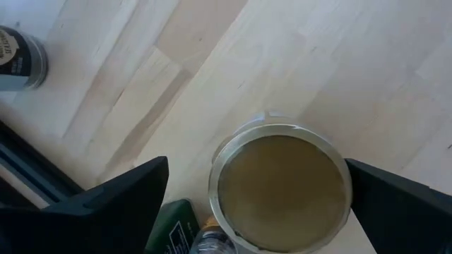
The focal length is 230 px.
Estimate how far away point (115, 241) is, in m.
0.067
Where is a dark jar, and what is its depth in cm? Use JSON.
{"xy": [17, 60], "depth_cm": 19.6}
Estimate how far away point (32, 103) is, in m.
0.233
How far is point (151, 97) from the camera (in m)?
0.212
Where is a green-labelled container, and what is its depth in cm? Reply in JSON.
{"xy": [173, 226], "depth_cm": 18.2}
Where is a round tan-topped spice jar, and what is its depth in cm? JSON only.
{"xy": [280, 187], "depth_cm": 9.3}
